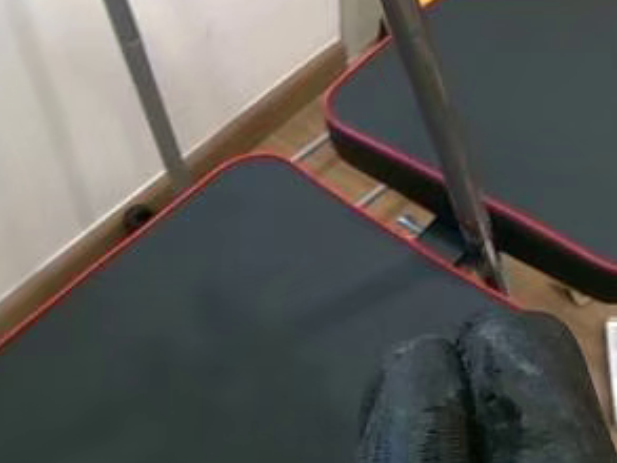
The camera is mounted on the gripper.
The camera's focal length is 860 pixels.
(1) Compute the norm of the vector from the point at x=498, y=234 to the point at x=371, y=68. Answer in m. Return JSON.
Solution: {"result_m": 0.218}
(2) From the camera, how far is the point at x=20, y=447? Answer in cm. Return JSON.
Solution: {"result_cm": 48.1}
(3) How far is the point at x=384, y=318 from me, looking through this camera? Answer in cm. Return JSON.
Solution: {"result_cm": 51.6}
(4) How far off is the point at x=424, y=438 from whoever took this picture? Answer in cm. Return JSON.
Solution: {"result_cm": 7.5}
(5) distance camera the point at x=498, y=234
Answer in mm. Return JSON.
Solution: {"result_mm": 561}
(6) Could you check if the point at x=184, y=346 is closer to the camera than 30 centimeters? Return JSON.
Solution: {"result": false}
